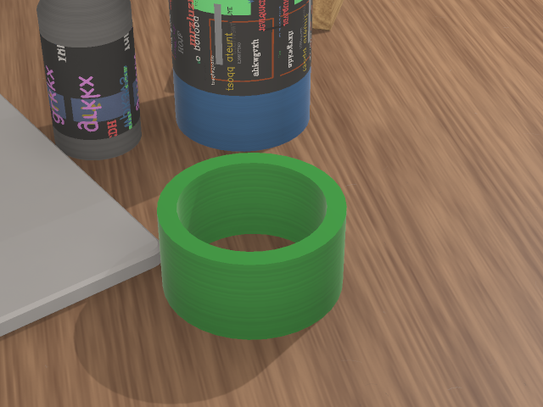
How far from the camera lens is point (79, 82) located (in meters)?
0.63

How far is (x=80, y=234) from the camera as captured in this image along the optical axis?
0.58 m

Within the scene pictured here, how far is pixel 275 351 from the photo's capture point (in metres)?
0.53

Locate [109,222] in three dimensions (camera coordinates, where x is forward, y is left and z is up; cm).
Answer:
(59.0, 8.9, -1.0)

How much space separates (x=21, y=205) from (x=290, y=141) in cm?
17.5

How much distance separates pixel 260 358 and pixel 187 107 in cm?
20.5

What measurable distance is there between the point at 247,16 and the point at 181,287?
0.17 meters

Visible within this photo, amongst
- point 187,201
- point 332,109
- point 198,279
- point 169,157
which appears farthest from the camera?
point 332,109

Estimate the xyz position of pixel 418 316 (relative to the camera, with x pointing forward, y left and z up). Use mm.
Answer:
(546, -75, -58)

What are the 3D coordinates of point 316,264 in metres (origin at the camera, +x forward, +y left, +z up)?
(0.519, -0.022, -0.029)

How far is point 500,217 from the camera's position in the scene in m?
0.61

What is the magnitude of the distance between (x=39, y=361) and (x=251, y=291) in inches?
4.28

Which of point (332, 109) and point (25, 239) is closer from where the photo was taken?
point (25, 239)

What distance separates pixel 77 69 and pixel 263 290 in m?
0.20

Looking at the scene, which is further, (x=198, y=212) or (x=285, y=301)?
(x=198, y=212)

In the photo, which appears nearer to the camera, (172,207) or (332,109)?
(172,207)

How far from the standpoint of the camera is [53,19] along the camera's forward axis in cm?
61.0

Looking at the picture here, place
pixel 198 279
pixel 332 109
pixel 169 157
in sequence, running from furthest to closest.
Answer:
pixel 332 109, pixel 169 157, pixel 198 279

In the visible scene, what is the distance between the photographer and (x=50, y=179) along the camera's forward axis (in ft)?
2.05

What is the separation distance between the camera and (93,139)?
65.2 cm

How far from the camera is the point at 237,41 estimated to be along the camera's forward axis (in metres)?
0.62

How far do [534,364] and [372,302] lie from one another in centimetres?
8.7

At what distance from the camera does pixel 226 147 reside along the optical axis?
0.67 metres
